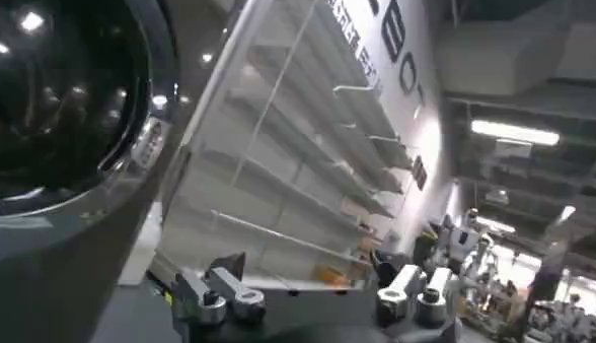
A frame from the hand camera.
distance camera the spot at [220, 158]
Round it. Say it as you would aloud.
One hundred eighty-three centimetres
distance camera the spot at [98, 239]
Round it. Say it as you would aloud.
Sixty-four centimetres
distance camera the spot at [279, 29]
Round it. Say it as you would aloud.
One hundred eighty-four centimetres
